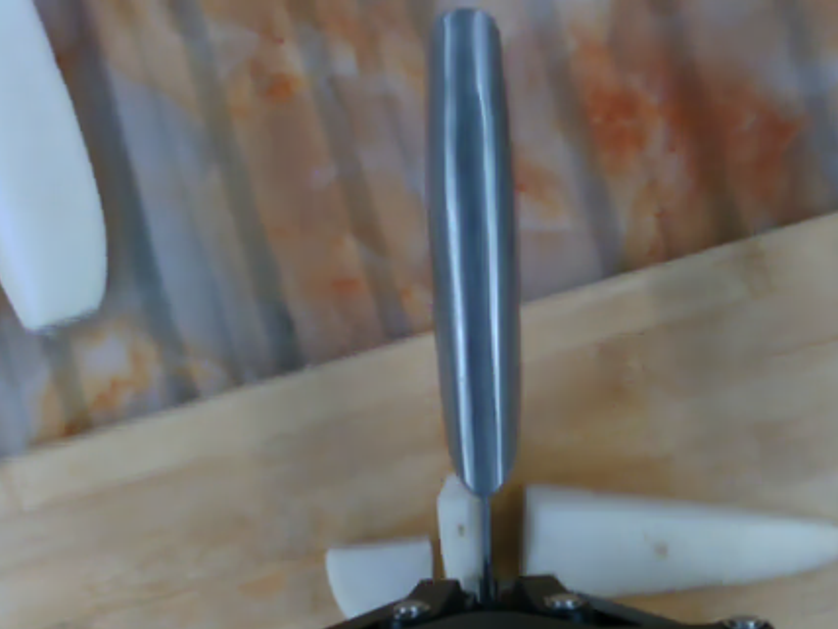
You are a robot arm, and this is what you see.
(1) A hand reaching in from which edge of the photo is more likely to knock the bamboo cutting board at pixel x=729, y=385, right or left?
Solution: right
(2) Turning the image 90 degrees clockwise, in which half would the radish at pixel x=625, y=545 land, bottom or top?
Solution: bottom
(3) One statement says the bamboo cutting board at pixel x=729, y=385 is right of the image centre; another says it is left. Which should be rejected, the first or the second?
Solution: the second
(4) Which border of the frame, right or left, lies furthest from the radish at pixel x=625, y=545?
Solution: left
